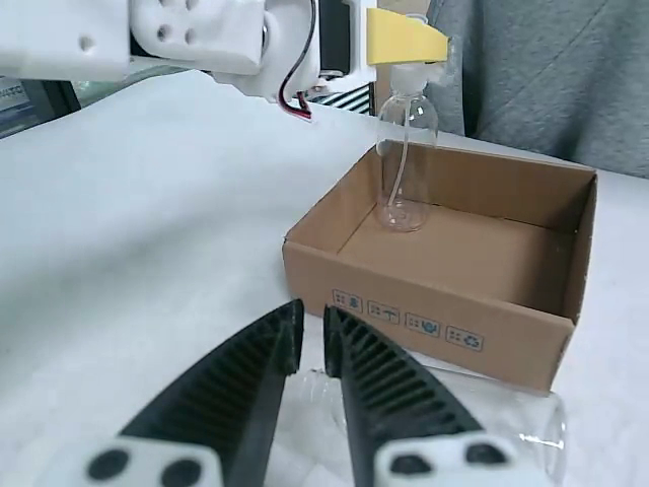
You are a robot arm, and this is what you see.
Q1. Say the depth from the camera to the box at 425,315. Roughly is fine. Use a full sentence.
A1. The box at 425,315 appears at a camera distance of 28 centimetres.

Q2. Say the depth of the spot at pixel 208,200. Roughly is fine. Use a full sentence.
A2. The spot at pixel 208,200 appears at a camera distance of 45 centimetres.

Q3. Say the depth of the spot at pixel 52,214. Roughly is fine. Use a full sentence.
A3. The spot at pixel 52,214 appears at a camera distance of 45 centimetres.

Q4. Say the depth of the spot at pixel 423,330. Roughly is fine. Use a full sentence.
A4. The spot at pixel 423,330 appears at a camera distance of 29 centimetres.

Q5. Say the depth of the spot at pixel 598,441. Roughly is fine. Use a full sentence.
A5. The spot at pixel 598,441 appears at a camera distance of 24 centimetres.

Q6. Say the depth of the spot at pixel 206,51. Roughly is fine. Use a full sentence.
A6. The spot at pixel 206,51 appears at a camera distance of 19 centimetres.

